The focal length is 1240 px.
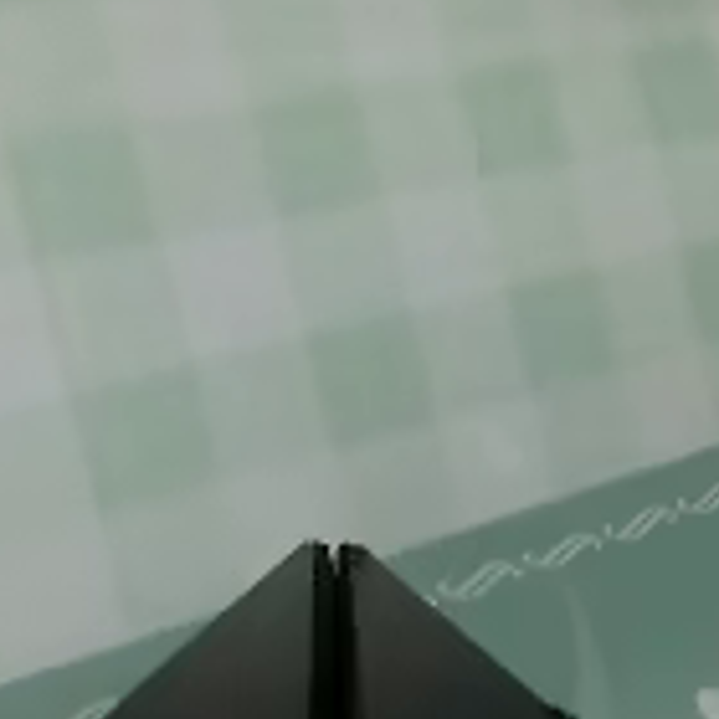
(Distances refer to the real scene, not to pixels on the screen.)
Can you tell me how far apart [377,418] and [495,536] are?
59mm

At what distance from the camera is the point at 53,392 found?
0.354 m

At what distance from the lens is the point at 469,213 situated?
42.2cm

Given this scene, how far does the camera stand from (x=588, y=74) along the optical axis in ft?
1.476

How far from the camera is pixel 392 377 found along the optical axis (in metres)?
0.403

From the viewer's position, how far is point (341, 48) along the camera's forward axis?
16.00 inches

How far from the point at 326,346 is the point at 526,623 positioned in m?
0.118

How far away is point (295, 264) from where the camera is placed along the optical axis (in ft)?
1.286

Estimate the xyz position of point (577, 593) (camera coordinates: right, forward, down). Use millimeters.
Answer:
(76, 428, 82)

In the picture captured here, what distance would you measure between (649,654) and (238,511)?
16.6 centimetres

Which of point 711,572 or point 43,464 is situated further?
point 711,572

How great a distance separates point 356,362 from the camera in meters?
0.398

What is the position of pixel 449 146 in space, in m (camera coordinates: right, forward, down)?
(0.030, 0.421, -0.072)

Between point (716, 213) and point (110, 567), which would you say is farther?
point (716, 213)

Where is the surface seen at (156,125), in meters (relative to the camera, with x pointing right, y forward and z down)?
(-0.061, 0.376, -0.071)

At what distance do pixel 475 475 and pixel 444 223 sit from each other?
8.5cm

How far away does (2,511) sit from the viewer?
345 mm

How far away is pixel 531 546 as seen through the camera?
42.2cm

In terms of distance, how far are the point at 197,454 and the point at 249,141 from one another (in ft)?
0.326

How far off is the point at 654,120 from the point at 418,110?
10.1 centimetres
